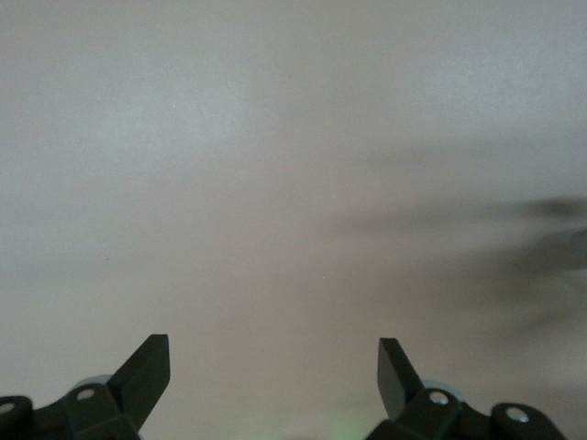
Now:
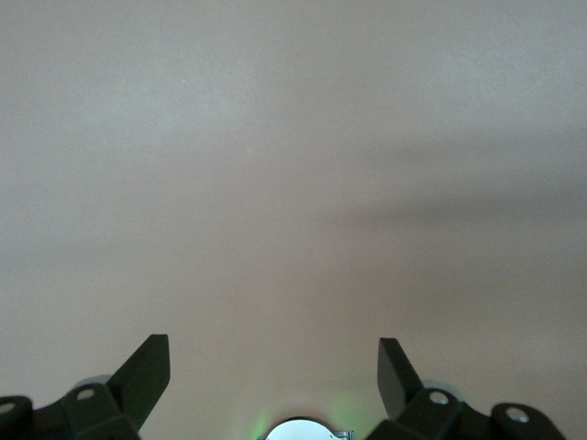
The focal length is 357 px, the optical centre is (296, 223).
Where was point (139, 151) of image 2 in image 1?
[131, 177]
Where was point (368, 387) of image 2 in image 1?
[372, 411]
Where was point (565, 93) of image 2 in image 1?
[565, 108]
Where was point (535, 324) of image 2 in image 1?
[543, 342]
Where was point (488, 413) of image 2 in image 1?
on the gripper
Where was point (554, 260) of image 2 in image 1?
[560, 277]
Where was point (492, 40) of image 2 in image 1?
[488, 56]
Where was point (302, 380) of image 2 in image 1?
[303, 406]
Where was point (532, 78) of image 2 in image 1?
[530, 93]
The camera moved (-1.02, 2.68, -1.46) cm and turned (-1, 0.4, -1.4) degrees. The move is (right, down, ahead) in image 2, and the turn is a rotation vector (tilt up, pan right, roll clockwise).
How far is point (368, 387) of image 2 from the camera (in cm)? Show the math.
Match in image 1: (372, 411)
Lens distortion: small
Corrected for the turn = (372, 411) rotated by (1, -0.4, 1.4) degrees = (364, 405)
Parallax in y = 405 − 387 = 18 px
Pixels from centre = 405 − 223 = 182 px
Depth = (focal length × move down − pixels from centre × move ahead) ÷ parallax = (357 × 2.68 − 182 × (-1.46)) ÷ 18 = (956.76 − (-265.72)) ÷ 18 = 1222.48 ÷ 18 = 67.9 cm
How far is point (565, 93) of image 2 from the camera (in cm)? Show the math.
Match in image 1: (565, 108)
Lens distortion: small
Corrected for the turn = (565, 108) rotated by (1, -0.4, 1.4) degrees = (565, 108)
Parallax in y = 108 − 93 = 15 px
Pixels from centre = 108 − 223 = -115 px
Depth = (focal length × move down − pixels from centre × move ahead) ÷ parallax = (357 × 2.68 − (-115) × (-1.46)) ÷ 15 = (956.76 − 167.9) ÷ 15 = 788.86 ÷ 15 = 52.6 cm
